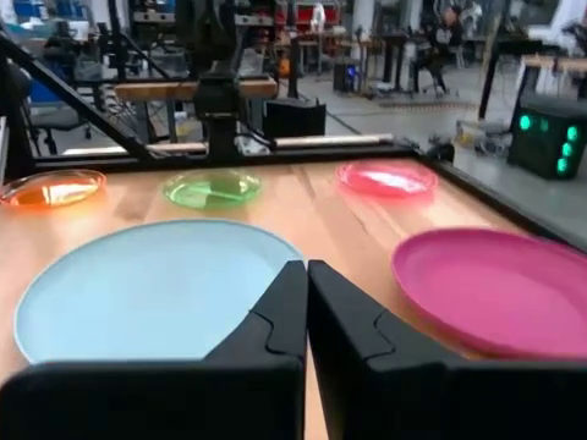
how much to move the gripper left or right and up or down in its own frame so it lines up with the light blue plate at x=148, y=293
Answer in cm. left: 11.7, then down: 13.6
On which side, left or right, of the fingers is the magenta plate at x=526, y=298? right
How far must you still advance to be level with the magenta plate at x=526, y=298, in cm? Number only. 22.5
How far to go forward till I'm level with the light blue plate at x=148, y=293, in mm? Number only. 224
